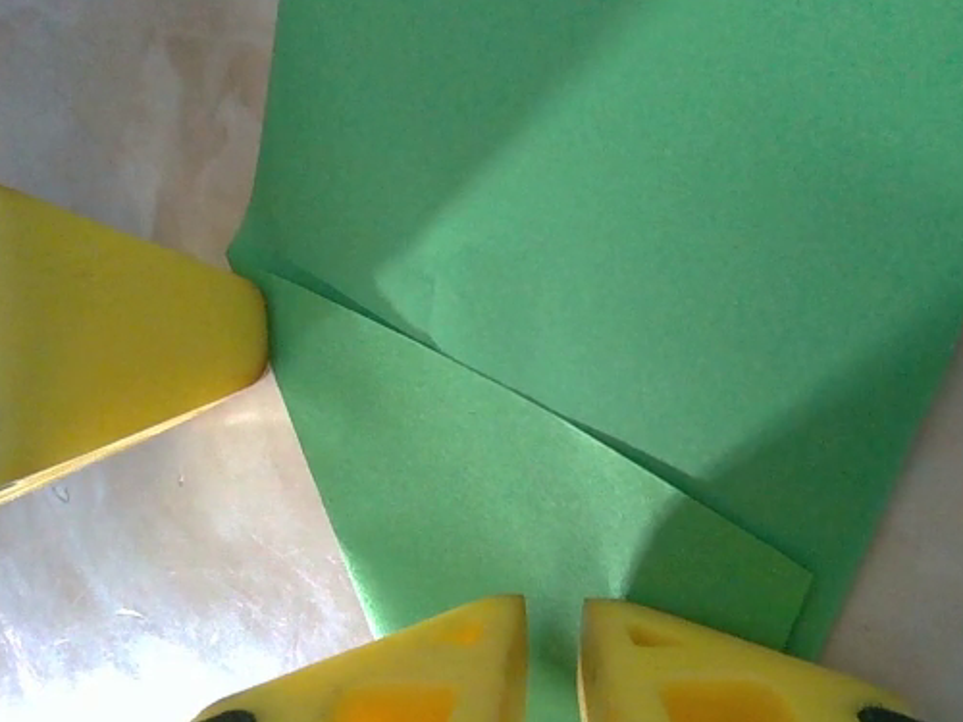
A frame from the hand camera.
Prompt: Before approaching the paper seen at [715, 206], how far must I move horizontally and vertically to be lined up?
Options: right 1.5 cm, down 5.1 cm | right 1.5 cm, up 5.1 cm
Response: right 1.5 cm, up 5.1 cm

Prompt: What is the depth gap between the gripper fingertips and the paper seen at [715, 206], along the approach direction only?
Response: 0.8 cm

